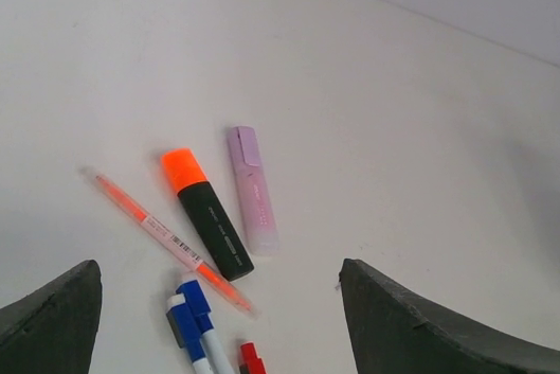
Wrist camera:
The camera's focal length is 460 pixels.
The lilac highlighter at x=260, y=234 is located 19 cm from the end effector's fingertips.
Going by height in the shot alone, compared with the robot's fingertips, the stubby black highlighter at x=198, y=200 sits higher.
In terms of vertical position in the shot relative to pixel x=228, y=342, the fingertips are further up.
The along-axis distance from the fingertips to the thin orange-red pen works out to 10 cm.
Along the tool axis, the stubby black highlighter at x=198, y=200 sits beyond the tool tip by 13 cm.
